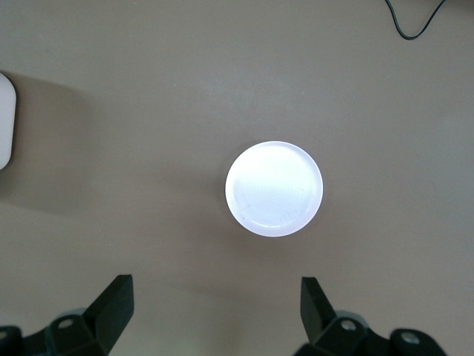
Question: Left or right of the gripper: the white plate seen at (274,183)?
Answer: Right!

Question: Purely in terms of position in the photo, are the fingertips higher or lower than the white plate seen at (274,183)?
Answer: Lower

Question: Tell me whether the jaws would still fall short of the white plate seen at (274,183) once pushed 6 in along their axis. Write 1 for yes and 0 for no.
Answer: 1

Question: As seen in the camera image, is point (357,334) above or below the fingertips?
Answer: Below

